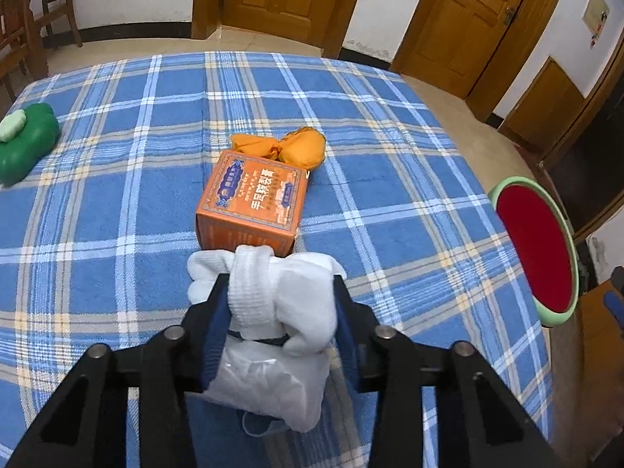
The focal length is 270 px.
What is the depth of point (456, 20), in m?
1.264
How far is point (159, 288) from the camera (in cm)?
13.8
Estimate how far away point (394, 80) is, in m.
0.341
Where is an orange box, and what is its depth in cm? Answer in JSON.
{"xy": [250, 202], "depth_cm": 12.5}
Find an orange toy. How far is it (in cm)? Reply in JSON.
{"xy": [302, 148], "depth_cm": 16.8}
